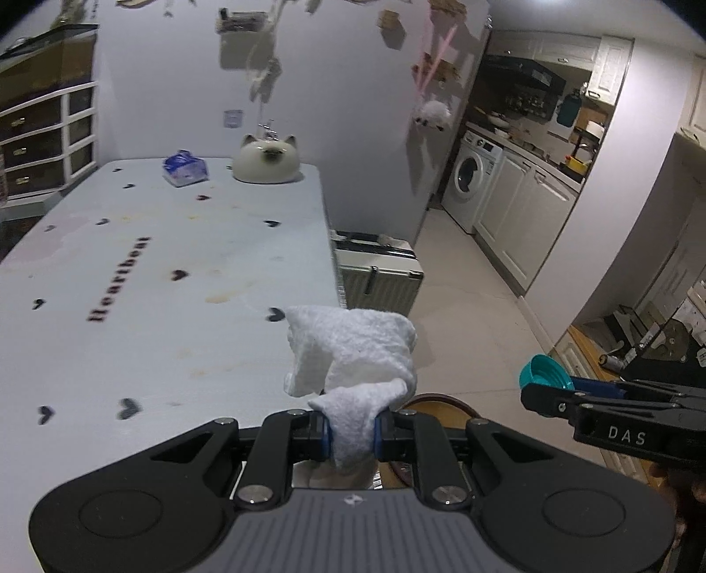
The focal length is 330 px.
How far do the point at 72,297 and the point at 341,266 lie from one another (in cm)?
70.5

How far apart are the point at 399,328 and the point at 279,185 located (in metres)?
0.73

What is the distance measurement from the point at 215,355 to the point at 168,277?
179 mm

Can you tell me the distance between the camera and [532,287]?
6.205ft

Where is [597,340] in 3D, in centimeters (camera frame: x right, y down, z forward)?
(139.7, 10.4, 148.1)

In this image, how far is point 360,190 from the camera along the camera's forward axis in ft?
3.31

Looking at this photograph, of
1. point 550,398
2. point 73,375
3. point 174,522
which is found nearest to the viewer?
point 174,522

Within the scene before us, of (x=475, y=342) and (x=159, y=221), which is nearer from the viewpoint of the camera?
(x=159, y=221)

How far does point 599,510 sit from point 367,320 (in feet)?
0.38

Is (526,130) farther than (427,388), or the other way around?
(526,130)

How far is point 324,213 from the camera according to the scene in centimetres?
68.3

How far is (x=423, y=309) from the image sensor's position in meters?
1.76

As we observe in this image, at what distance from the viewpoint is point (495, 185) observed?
2256 mm

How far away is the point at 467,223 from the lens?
8.685 ft

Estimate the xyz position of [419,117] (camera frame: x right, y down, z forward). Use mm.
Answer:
(201, -603, 815)

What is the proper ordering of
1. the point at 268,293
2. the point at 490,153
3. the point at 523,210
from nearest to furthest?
the point at 268,293, the point at 523,210, the point at 490,153

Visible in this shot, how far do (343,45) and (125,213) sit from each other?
715mm

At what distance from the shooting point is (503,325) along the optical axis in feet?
5.99

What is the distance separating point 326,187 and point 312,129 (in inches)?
7.93

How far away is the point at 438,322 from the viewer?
5.598 feet

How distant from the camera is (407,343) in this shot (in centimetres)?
14.6

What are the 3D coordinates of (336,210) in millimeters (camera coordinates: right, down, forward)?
(-51, -370, 1046)

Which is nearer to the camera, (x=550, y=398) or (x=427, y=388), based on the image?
(x=550, y=398)
